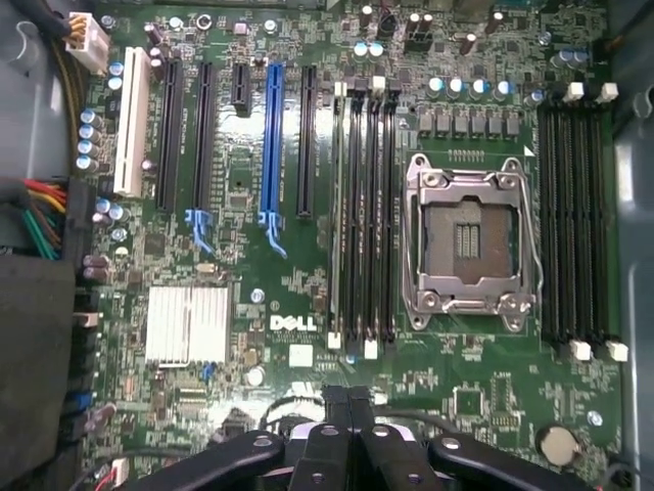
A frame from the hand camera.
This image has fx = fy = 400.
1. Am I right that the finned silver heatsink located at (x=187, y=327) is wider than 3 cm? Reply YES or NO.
YES
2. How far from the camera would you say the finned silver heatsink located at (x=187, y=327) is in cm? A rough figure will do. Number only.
22
